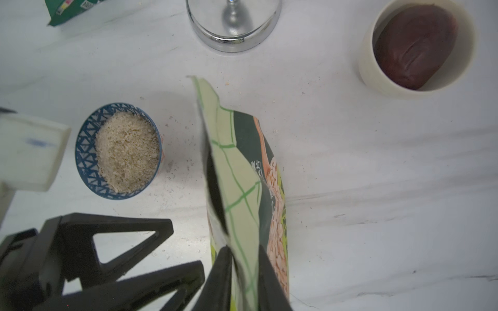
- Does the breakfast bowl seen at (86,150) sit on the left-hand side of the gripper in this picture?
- Yes
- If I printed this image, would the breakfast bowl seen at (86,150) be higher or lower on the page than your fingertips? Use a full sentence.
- The breakfast bowl seen at (86,150) is higher in the image.
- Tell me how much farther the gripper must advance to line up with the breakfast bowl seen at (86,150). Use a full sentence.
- The forward offset of the breakfast bowl seen at (86,150) from the gripper's fingertips along the tool axis is 14.5 centimetres.
